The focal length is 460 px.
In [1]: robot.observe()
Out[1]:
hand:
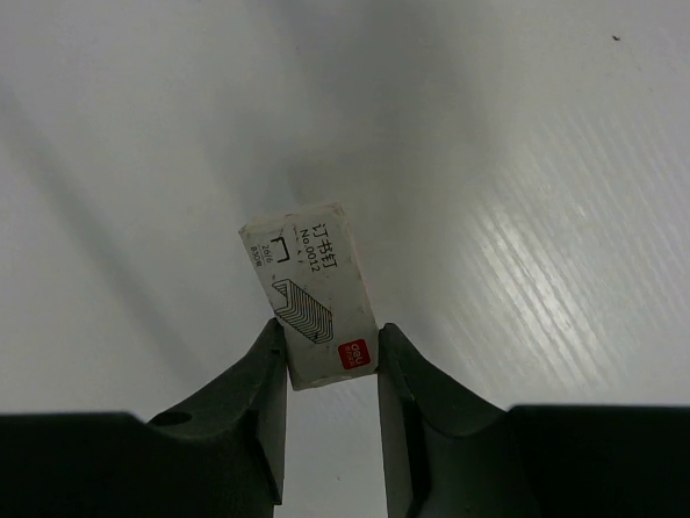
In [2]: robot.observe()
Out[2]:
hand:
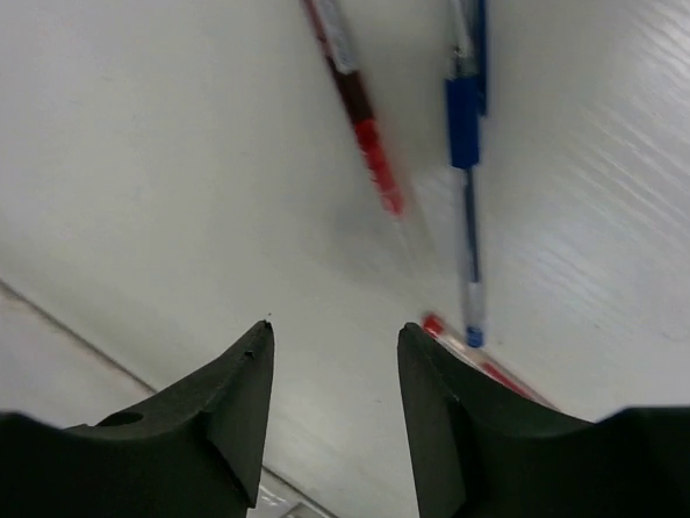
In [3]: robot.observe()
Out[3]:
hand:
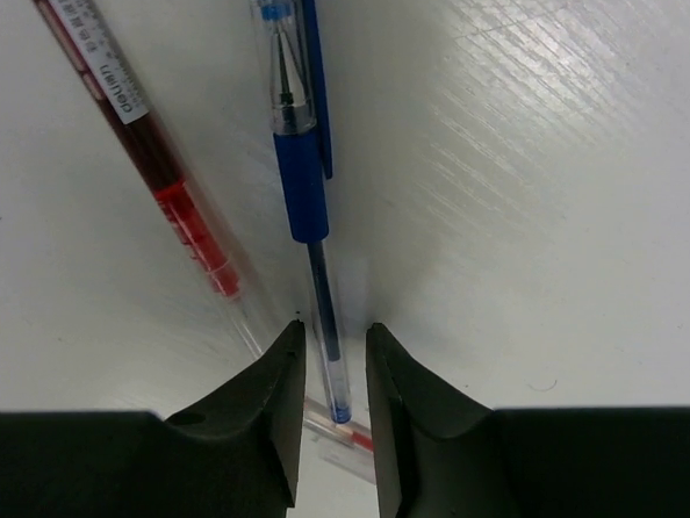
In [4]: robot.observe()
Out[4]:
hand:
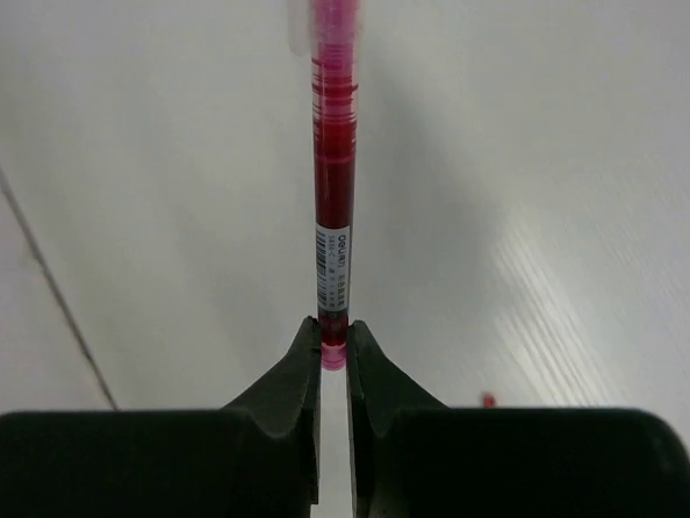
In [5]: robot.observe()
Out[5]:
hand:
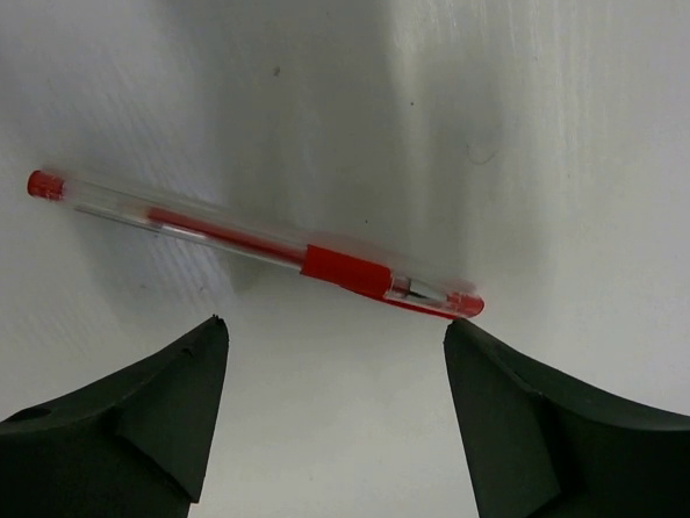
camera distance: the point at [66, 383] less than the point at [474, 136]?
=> Nope
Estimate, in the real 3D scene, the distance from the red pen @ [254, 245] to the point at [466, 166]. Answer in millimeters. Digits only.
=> 71
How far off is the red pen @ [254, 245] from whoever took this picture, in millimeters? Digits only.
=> 148
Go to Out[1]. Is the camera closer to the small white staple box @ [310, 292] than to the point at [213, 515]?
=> Nope
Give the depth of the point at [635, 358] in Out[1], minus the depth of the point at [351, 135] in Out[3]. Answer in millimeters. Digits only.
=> 43
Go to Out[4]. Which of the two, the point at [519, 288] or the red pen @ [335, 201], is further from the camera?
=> point at [519, 288]
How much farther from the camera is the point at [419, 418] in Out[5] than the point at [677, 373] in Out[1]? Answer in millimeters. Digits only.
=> 43
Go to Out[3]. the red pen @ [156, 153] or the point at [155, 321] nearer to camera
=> red pen @ [156, 153]
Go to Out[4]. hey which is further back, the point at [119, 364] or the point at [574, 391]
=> point at [119, 364]
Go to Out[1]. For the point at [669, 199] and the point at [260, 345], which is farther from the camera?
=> point at [669, 199]
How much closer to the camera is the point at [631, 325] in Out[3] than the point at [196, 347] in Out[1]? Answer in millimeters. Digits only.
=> 46
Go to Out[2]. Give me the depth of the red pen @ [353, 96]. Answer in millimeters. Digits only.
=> 159
